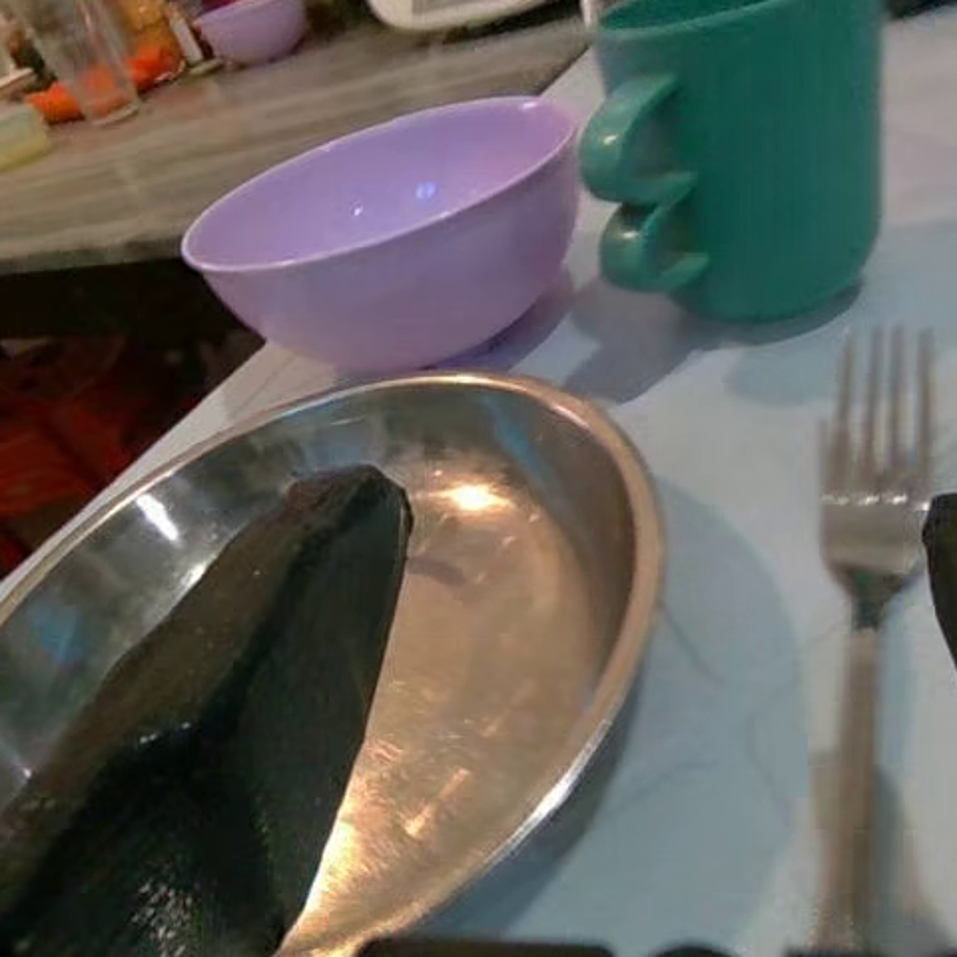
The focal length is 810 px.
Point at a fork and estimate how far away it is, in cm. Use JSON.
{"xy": [874, 499], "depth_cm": 17.5}
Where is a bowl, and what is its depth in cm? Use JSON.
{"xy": [250, 30], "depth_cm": 93.8}
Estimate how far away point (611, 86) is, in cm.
21.3
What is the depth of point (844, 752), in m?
0.142
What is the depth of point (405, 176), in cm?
32.7
